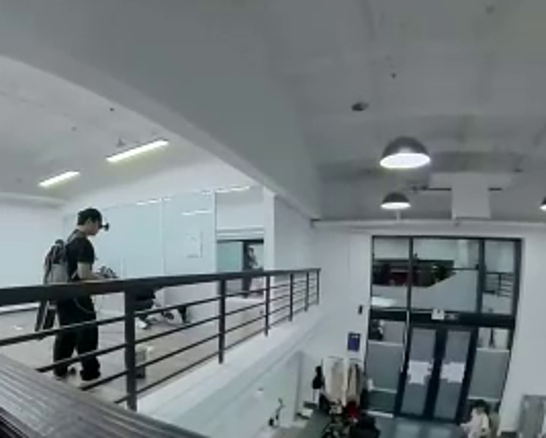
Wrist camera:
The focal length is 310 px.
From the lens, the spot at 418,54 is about 373.3 cm away.
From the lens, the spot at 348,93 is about 458.2 cm away.
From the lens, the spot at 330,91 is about 452.7 cm away.
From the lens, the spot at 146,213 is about 557.8 cm away.
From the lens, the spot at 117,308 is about 556.5 cm away.
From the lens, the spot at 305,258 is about 673.2 cm away.
